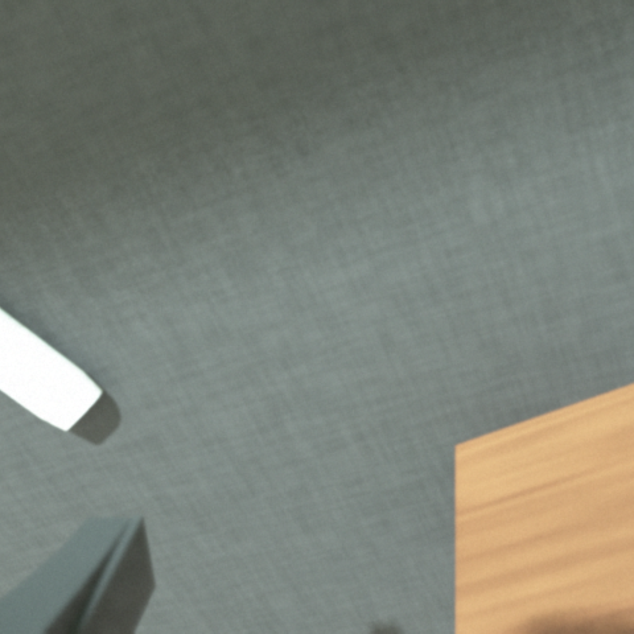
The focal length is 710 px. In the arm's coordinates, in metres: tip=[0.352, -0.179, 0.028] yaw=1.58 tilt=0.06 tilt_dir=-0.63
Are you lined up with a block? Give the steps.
Block: at (584, 530)
Going straight down, the gripper lands at: (514, 337)
Gap right in the picture: about 0.011 m
Gap up in the picture: about -0.018 m
Picture right, in the arm's axes = (cos(yaw), sin(yaw)) = (cos(1.58), sin(1.58)) = (-0.009, 1.000)
Picture up, in the arm's axes = (-sin(yaw), cos(yaw)) = (-1.000, -0.009)
Move = gap right * picture right + gap up * picture up = 0.011 * (-0.009, 1.000) + (-0.018) * (-1.000, -0.009) = (0.018, 0.011) m
Goal = tip + move = (0.352, -0.179) + (0.018, 0.011) = (0.370, -0.168) m
Length of the move = sqrt(0.018^2 + 0.011^2) = 0.021 m
Lined up (within 0.02 m)? 0.021 >= 0.02, so no
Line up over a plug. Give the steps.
Plug: at (36, 371)
Going straight down, the gripper lands at: (514, 337)
Gap right in the picture: about -0.102 m
Gap up in the picture: about -0.008 m
Picture right, in the arm's axes = (cos(yaw), sin(yaw)) = (cos(1.58), sin(1.58)) = (-0.009, 1.000)
Picture up, in the arm's axes = (-sin(yaw), cos(yaw)) = (-1.000, -0.009)
Move = gap right * picture right + gap up * picture up = -0.102 * (-0.009, 1.000) + (-0.008) * (-1.000, -0.009) = (0.009, -0.102) m
Goal = tip + move = (0.352, -0.179) + (0.009, -0.102) = (0.361, -0.281) m
Length of the move = sqrt(0.009^2 + (-0.102)^2) = 0.102 m
Already lined up (within 0.02 m)? 0.102 >= 0.02, so no
